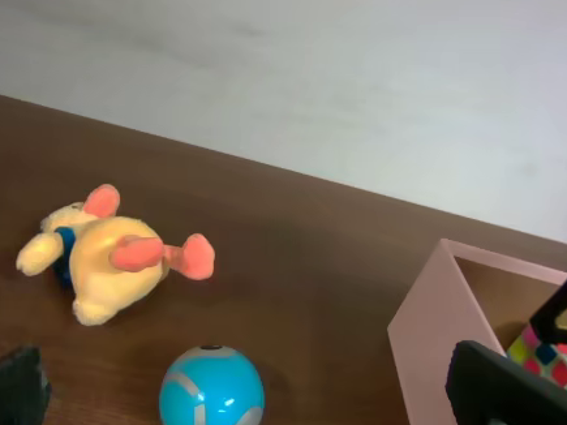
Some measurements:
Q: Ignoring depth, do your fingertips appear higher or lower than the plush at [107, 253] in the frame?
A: lower
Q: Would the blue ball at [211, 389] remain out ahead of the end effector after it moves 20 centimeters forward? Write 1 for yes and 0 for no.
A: 0
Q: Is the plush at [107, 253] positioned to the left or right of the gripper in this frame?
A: left
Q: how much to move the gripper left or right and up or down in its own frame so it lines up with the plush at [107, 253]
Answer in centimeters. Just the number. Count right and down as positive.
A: [-9, 7]
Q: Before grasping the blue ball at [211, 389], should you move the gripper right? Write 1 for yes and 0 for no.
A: 0
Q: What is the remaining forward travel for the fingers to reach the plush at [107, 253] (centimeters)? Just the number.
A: 17
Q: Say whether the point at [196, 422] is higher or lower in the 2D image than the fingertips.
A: lower
